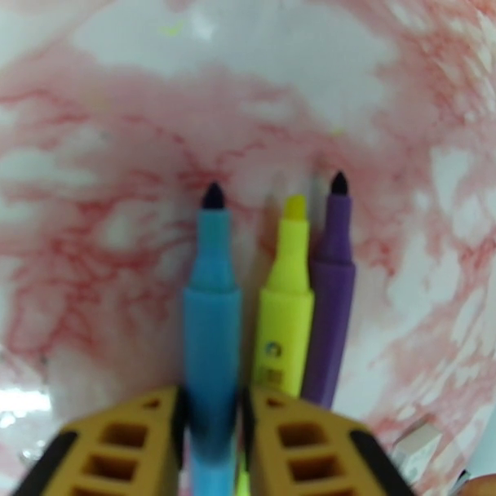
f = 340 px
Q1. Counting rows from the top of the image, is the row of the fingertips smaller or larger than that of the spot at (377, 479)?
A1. The row number is smaller for the fingertips.

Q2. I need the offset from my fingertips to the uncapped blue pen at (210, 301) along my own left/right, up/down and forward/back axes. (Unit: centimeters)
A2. 0.4 cm left, 3.4 cm up and 0.6 cm forward, gripper frame.

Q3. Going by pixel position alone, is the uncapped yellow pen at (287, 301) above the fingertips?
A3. Yes.

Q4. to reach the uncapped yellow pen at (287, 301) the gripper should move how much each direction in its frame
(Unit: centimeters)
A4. Go 1.6 cm right, 3.0 cm up and 1.1 cm forward.

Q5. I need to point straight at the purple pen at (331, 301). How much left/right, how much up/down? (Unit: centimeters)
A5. Move 3.0 cm right and 2.7 cm up.

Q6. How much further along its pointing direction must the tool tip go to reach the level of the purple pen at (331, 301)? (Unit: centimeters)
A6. Estimated 1.4 cm.

